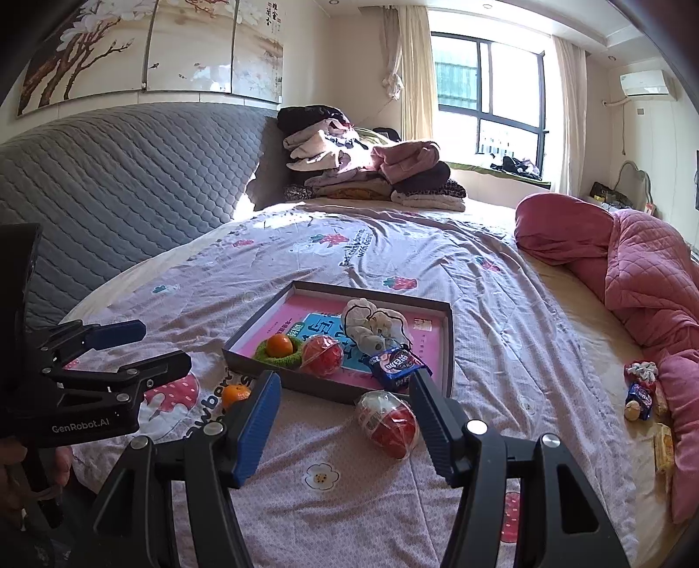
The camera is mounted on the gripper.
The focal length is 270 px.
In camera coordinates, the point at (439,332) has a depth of 41.8cm.
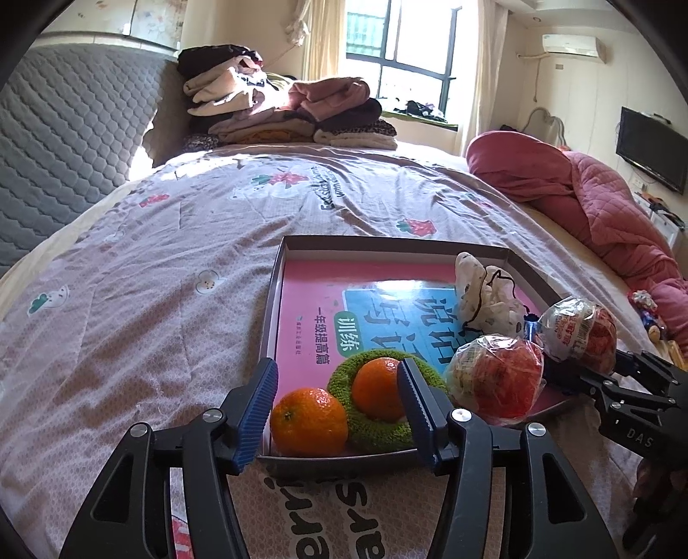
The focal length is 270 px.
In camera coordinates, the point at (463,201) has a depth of 52.2cm.
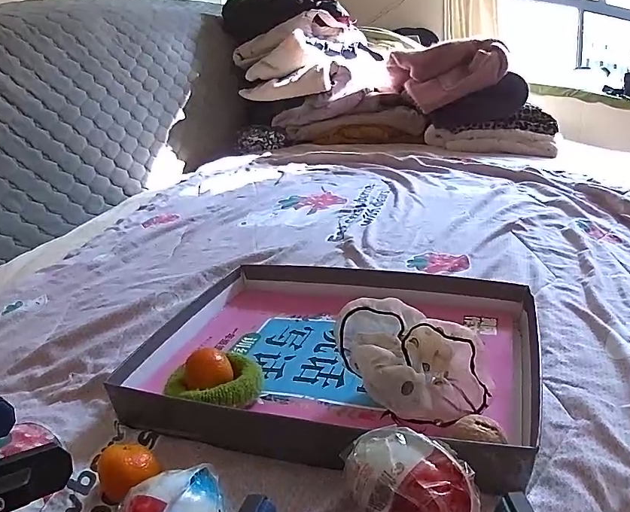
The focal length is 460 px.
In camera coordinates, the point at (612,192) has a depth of 68.9cm.
